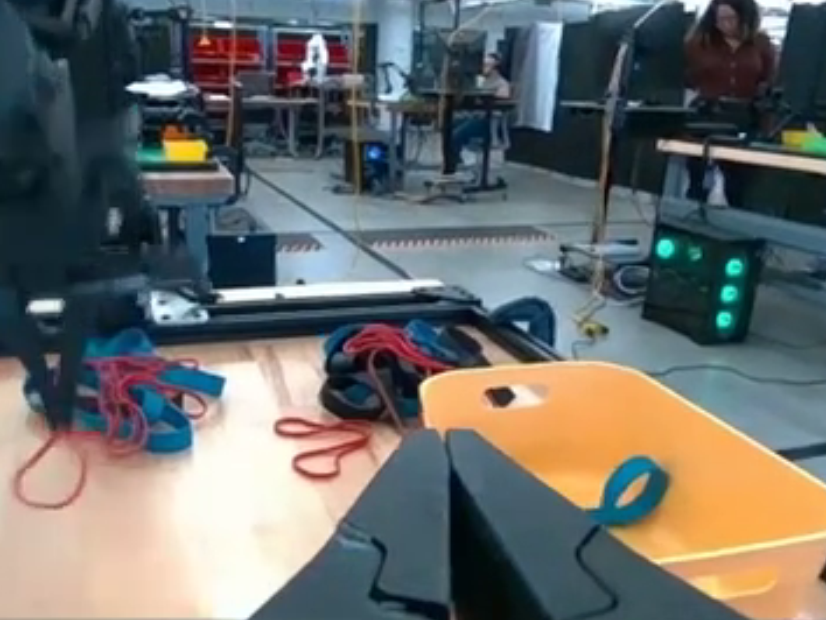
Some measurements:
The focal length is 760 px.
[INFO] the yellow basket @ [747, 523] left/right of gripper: right
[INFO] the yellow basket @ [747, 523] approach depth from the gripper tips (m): 0.231
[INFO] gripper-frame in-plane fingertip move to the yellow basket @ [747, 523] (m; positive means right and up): 0.186, -0.164
